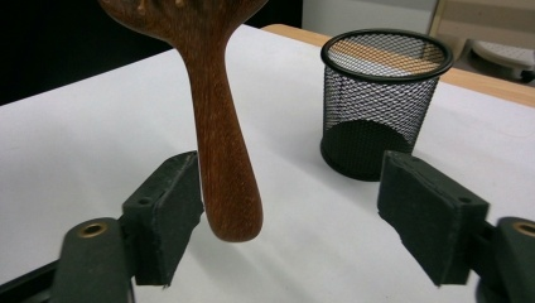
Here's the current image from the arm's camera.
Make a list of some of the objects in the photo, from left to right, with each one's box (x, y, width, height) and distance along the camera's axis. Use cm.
1. brown wooden spoon: [98, 0, 170, 241], 11.5 cm
2. black mesh pen holder: [320, 29, 133, 152], 17.7 cm

